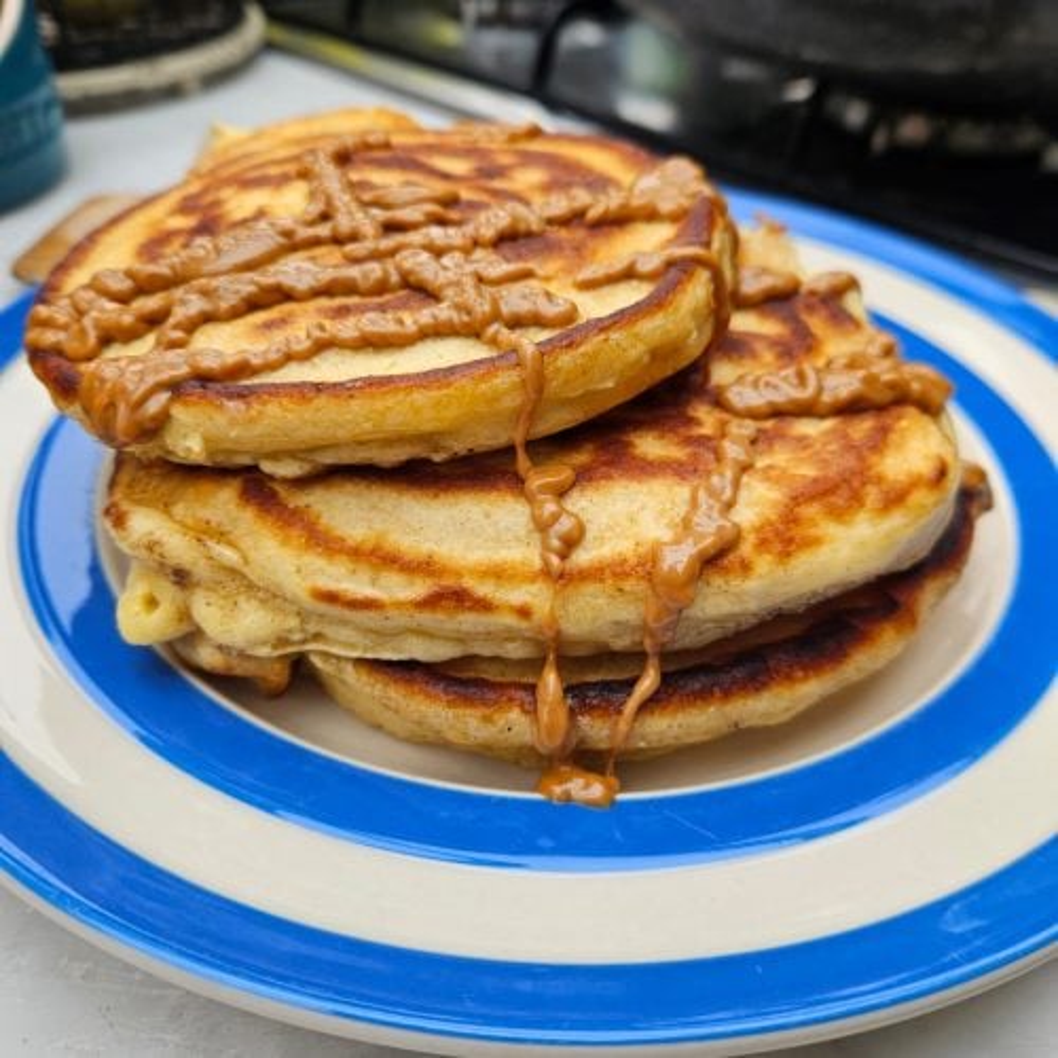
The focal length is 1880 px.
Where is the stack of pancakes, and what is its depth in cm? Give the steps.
Pixel: (502, 441)
Opposite edges: (37, 322), (959, 559)
Span in pixels = sqrt((959 - 37)^2 + (559 - 322)^2) = 952 px
True span ≈ 15.5 cm
Depth = focal length * true span / span in pixels = 1880 * 15.5 / 952 = 30.6 cm
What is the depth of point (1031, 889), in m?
0.269
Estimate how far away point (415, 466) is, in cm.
30.8
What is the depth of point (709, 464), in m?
0.308
